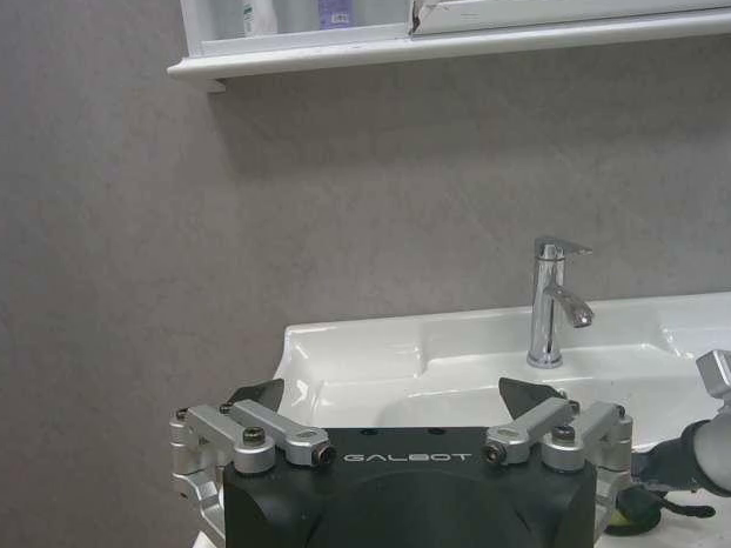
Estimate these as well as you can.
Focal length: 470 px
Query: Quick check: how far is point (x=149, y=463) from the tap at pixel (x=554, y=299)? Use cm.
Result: Approximately 74.0 cm.
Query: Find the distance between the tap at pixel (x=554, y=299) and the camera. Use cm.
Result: Approximately 64.5 cm.
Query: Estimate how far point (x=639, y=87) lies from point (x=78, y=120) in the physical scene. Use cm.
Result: Approximately 81.9 cm.
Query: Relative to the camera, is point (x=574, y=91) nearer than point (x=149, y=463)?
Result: Yes.
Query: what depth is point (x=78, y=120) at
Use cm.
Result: Approximately 68.5 cm.
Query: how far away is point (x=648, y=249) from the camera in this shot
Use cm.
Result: Approximately 71.4 cm.
